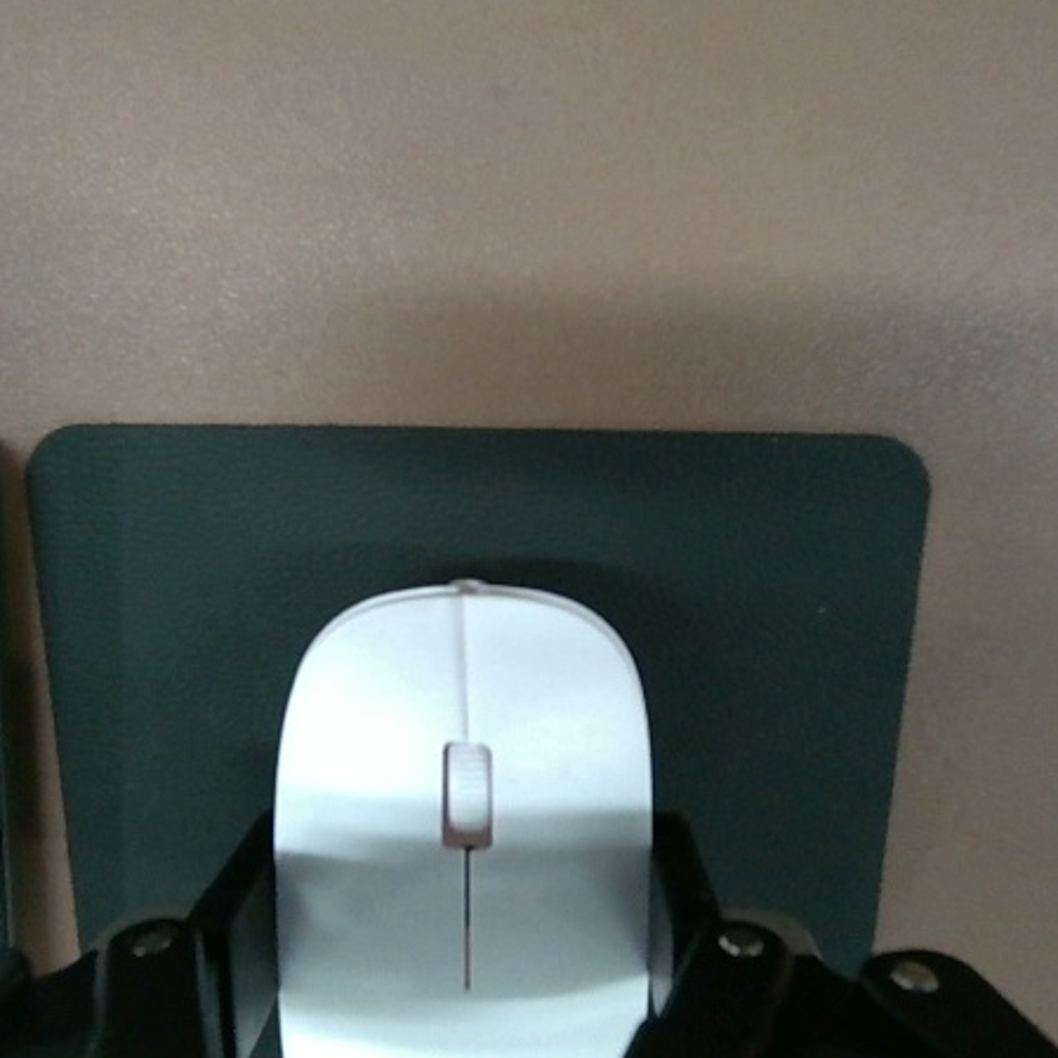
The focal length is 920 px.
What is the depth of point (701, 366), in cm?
15.9
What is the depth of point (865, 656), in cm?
17.2
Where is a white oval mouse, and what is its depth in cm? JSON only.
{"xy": [465, 774], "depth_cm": 13.3}
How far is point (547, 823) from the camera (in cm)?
13.4
